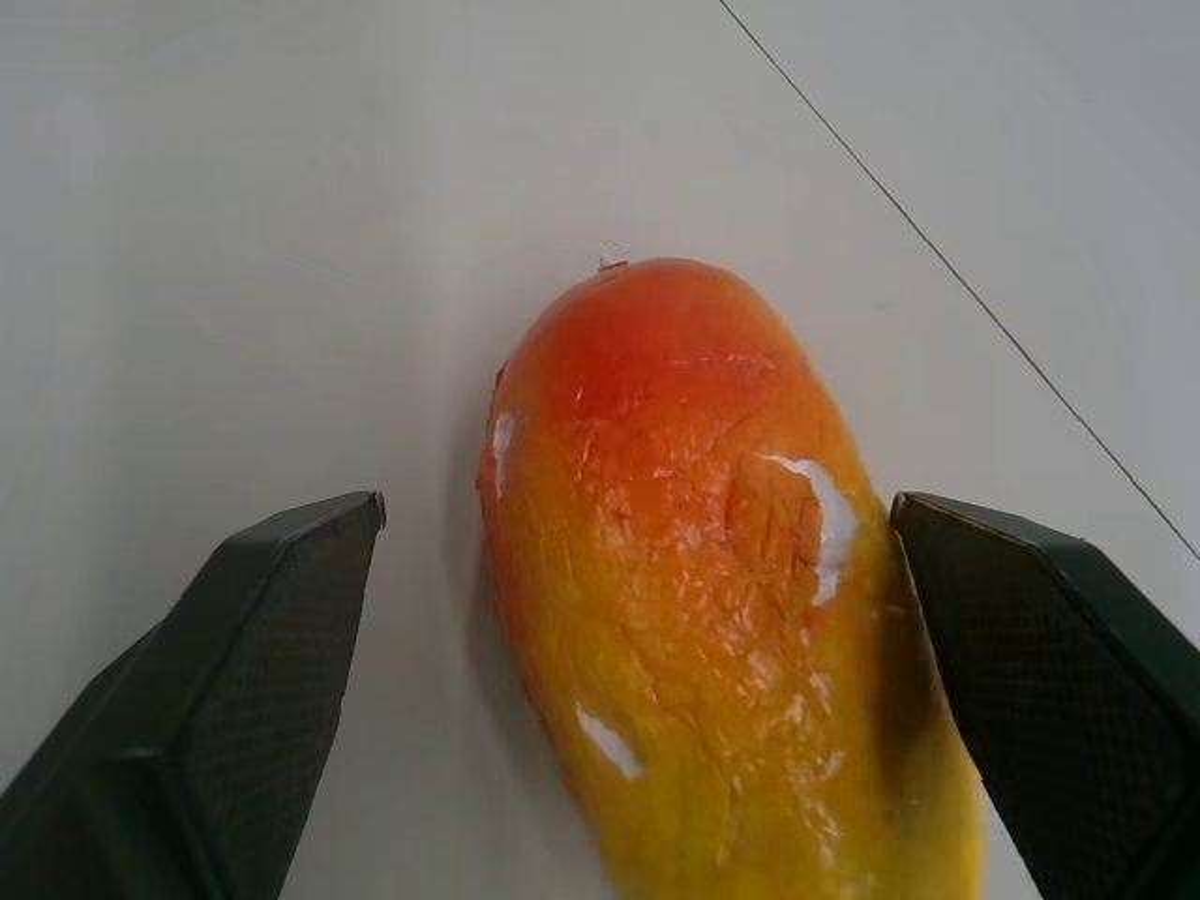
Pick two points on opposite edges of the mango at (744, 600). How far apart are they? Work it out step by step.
Real size ~ 4.6 cm
Edge pixels: (522, 680), (893, 548)
Size in pixels = sqrt((893 - 522)**2 + (680 - 548)**2) = 394 px
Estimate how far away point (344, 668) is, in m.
0.085
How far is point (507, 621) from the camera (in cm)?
8.7
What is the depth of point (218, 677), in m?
0.058
